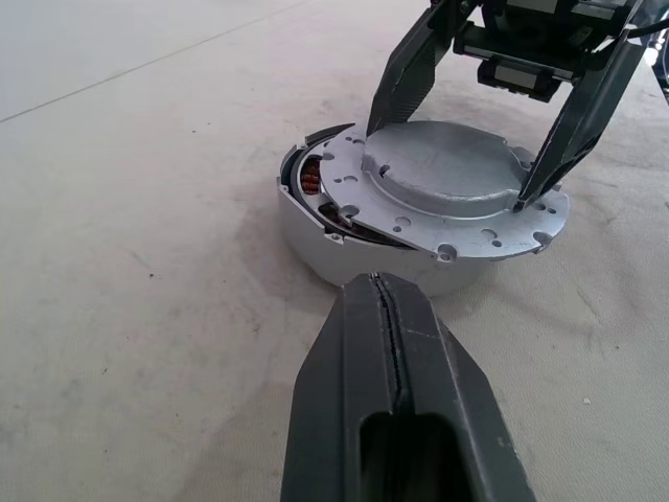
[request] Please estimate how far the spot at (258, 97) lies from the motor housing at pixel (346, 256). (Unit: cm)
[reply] 17.6 cm
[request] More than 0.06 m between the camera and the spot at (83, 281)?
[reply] Yep
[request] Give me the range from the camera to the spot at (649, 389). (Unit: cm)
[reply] 13.5 cm
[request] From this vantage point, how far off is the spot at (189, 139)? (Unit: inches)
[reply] 9.3 in
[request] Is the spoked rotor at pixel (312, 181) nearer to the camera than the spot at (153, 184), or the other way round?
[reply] The spoked rotor at pixel (312, 181)
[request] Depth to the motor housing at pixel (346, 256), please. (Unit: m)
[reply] 0.147 m
